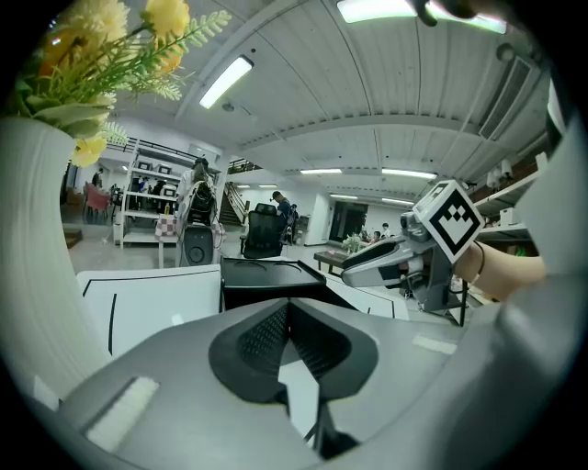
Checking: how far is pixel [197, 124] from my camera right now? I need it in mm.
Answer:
roughly 2501mm
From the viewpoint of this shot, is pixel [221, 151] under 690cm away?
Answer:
yes
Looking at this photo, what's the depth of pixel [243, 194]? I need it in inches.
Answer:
roughly 199in
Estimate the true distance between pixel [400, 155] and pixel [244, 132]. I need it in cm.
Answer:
roughly 369cm
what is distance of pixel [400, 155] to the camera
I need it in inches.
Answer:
roughly 94in
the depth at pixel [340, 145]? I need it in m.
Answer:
roughly 2.80m
